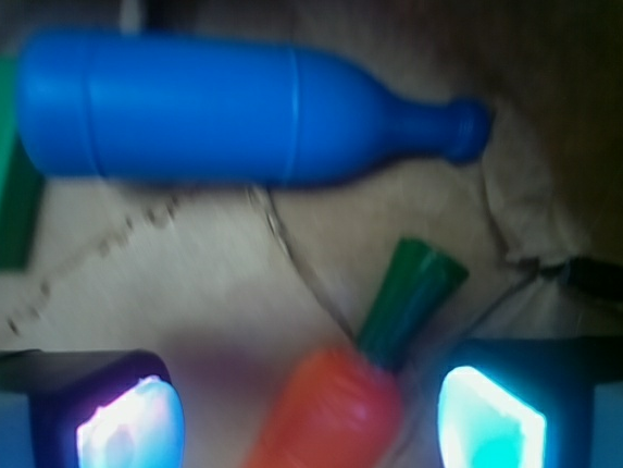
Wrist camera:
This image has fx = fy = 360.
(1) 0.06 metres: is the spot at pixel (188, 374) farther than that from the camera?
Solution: yep
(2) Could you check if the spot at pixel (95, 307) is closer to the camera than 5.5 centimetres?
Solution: nope
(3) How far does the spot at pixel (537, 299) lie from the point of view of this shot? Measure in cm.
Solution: 9.2 centimetres
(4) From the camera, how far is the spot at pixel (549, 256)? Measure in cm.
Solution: 9.0 centimetres
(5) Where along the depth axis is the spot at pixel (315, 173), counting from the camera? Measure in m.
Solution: 0.085 metres
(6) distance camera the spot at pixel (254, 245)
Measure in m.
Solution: 0.104 metres
